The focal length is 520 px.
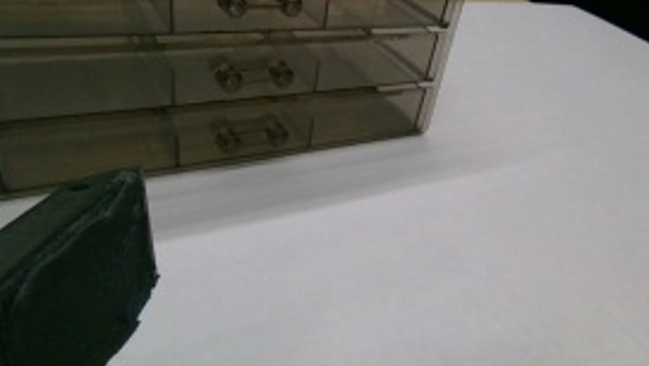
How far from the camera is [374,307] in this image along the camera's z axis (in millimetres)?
203

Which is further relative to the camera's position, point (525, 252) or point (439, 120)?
point (439, 120)

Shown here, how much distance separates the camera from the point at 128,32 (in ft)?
0.701

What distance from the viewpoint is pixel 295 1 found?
9.26 inches

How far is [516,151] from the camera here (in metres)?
0.319

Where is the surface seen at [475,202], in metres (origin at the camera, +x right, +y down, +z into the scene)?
(0.080, 0.010, 0.270)

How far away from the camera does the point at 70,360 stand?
2.79 inches

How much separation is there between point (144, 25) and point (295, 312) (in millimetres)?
129

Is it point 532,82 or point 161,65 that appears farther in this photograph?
point 532,82

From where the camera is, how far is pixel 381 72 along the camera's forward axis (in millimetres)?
281

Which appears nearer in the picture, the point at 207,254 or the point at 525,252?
the point at 207,254

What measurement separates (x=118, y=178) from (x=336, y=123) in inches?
8.10

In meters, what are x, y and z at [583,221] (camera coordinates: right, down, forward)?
(0.141, 0.021, 0.271)

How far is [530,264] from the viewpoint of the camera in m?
0.237

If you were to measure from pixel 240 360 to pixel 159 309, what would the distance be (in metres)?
0.036

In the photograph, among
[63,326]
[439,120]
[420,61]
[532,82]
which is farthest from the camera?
[532,82]

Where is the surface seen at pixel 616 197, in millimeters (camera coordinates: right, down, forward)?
(175, 9, 295)

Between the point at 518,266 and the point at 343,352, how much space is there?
3.90 inches

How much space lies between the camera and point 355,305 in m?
0.203

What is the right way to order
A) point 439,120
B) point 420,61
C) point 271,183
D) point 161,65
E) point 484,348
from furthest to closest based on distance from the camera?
point 439,120 > point 420,61 > point 271,183 > point 161,65 > point 484,348

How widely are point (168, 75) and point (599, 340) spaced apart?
0.703 ft

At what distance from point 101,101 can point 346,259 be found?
0.122 m

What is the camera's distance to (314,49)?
25.4 centimetres
